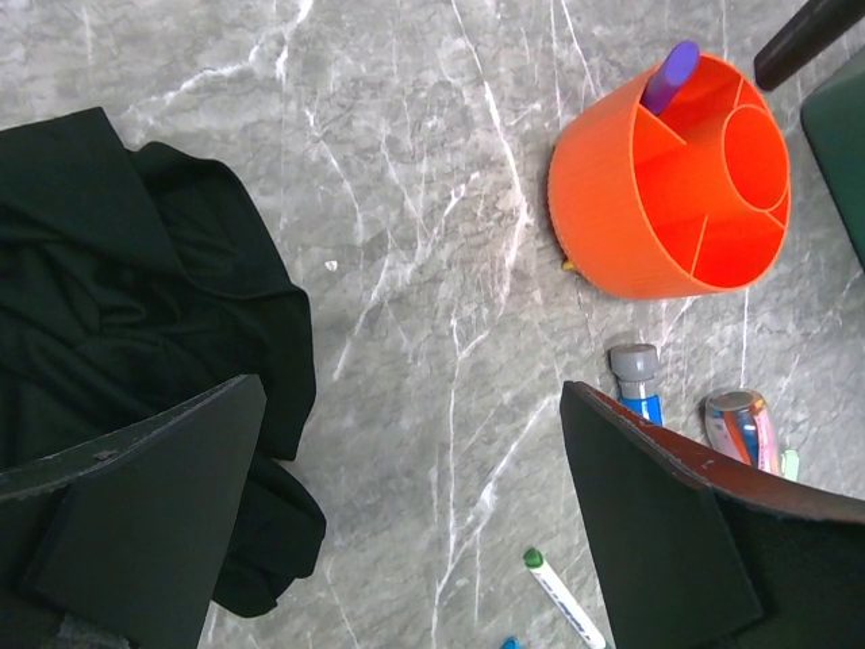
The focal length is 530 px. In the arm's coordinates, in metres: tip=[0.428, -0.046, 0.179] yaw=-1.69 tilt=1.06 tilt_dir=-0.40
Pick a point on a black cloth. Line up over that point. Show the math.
Black cloth: pixel (123, 271)
Spot straight below the gripper: (298, 387)
Error right in the image ≈ -0.085 m
Error up in the image ≈ 0.050 m
Image right, in the arm's axes = (cos(yaw), sin(yaw)) = (cos(-1.69), sin(-1.69)) = (-0.119, -0.993)
Image up, in the arm's axes = (-sin(yaw), cos(yaw)) = (0.993, -0.119)
Move = error right × image right + error up × image up = -0.085 × (-0.119, -0.993) + 0.050 × (0.993, -0.119) = (0.060, 0.078) m
Goal = tip + move = (0.428, -0.046) + (0.060, 0.078) = (0.488, 0.032) m
Distance to move = √(0.060² + 0.078²) = 0.098 m
Lined up before the move (within 0.02 m)? 0.098 ≥ 0.02, so no
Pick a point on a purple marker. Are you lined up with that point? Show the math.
Purple marker: pixel (672, 75)
Spot straight below the gripper: (298, 387)
Error right in the image ≈ 0.163 m
Error up in the image ≈ 0.163 m
Image right, in the arm's axes = (cos(yaw), sin(yaw)) = (cos(-1.69), sin(-1.69)) = (-0.119, -0.993)
Image up, in the arm's axes = (-sin(yaw), cos(yaw)) = (0.993, -0.119)
Move = error right × image right + error up × image up = 0.163 × (-0.119, -0.993) + 0.163 × (0.993, -0.119) = (0.142, -0.181) m
Goal = tip + move = (0.428, -0.046) + (0.142, -0.181) = (0.570, -0.227) m
Distance to move = √(0.142² + (-0.181)²) = 0.230 m
Lined up (within 0.02 m)? 0.230 ≥ 0.02, so no
